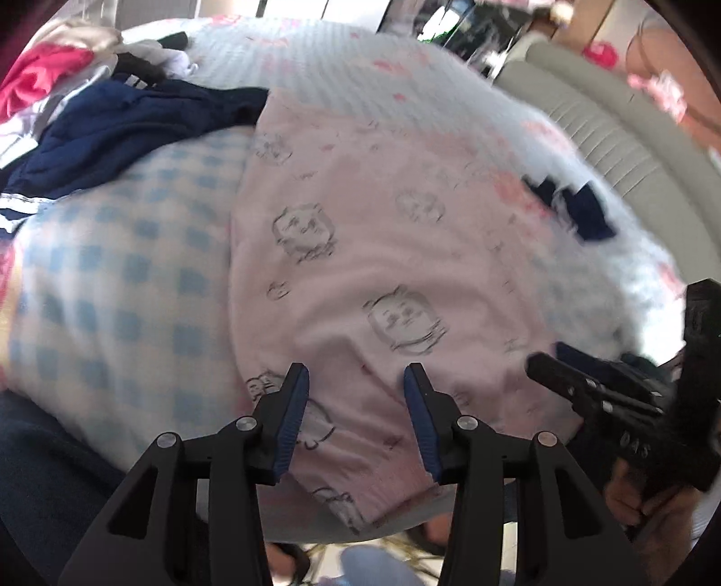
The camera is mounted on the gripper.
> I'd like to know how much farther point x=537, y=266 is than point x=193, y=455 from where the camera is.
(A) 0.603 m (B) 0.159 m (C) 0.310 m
(B) 0.159 m
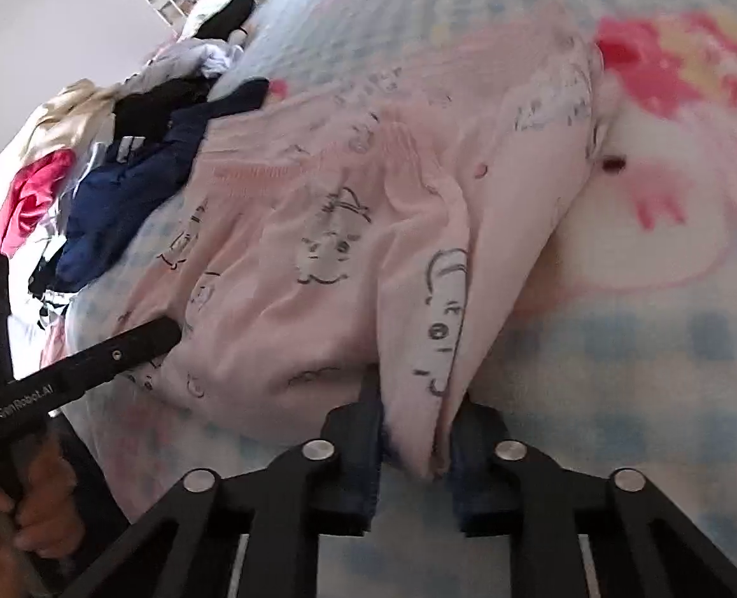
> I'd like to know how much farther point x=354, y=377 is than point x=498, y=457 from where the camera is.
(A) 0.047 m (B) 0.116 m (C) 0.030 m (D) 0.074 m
(A) 0.047 m
